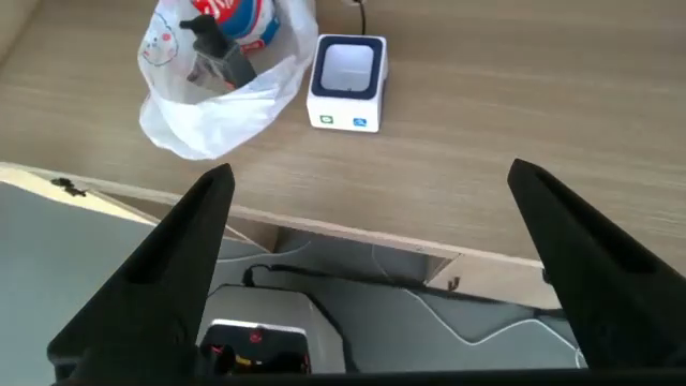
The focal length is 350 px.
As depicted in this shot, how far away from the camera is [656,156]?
1.377 ft

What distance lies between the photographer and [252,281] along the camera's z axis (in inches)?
44.08

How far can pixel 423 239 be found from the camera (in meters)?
0.41

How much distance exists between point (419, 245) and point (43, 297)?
53.91 inches

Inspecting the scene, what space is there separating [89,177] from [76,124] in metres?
0.10

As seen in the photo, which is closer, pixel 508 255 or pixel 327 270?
pixel 508 255

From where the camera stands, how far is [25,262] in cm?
121.4

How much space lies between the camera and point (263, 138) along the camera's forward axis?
1.555 ft

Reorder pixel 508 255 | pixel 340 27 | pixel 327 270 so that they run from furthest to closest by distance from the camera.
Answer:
pixel 327 270 > pixel 340 27 > pixel 508 255

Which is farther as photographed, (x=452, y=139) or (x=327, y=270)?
(x=327, y=270)

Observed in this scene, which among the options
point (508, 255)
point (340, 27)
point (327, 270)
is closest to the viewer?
point (508, 255)

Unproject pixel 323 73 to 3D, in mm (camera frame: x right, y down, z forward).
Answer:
(-25, -147, 434)

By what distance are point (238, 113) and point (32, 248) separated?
1280 millimetres

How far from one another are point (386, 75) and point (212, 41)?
8.85 inches

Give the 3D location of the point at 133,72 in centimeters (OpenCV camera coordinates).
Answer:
(-32.8, -18.6, 54.1)

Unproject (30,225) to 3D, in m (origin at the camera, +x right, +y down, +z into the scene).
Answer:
(-1.145, 0.126, 1.263)

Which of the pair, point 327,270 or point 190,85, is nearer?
point 190,85

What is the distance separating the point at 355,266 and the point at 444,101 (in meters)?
0.71

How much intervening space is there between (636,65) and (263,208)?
53.1cm

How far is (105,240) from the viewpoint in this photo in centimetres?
121.2

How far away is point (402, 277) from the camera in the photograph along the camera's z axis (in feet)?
3.52

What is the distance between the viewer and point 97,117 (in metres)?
0.51

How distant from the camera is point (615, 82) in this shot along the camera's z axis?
1.514 ft
